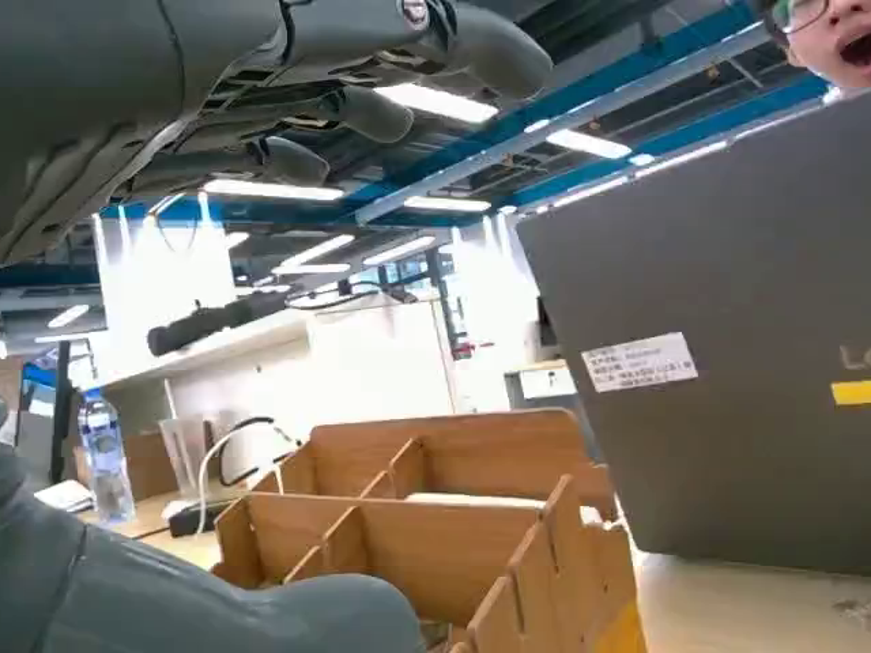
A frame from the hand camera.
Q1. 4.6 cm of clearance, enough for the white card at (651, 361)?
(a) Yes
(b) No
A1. (a)

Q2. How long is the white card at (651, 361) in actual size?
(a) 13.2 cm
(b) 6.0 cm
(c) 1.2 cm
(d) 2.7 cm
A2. (b)

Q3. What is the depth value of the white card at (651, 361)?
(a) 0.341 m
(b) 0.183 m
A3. (a)

